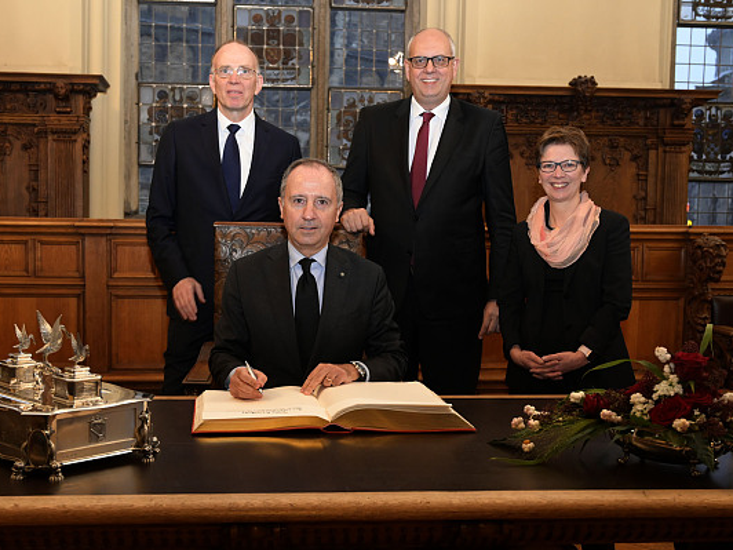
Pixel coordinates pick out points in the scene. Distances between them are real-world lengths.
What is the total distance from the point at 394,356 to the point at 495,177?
3.32 feet

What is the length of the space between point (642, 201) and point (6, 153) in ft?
19.3

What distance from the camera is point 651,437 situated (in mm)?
1633

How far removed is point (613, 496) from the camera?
1.42m

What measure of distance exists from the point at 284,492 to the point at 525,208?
713 cm

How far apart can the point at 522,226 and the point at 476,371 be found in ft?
1.88

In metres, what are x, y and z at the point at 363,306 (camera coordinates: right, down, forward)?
(-0.01, 0.10, 2.62)

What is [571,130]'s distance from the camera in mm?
3181

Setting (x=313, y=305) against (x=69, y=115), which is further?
(x=69, y=115)

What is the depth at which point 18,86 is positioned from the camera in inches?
302

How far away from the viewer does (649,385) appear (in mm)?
1685

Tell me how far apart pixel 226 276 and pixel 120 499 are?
1617mm

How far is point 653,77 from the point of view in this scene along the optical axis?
27.1 feet

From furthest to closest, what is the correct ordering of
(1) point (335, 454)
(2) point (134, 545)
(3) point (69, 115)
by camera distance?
(3) point (69, 115) → (1) point (335, 454) → (2) point (134, 545)

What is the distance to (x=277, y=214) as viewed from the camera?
3521 mm

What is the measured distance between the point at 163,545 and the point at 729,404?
1.03 meters

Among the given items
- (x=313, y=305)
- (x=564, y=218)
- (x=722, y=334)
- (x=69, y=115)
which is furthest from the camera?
(x=69, y=115)

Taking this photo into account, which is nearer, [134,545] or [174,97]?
[134,545]

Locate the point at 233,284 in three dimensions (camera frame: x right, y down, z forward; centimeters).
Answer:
(-41, 3, 265)

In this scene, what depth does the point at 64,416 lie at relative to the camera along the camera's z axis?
1530 millimetres

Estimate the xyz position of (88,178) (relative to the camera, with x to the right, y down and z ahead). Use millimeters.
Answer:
(-2569, -893, 8031)

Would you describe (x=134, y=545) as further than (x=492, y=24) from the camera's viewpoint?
No

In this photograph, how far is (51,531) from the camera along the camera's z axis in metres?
1.36
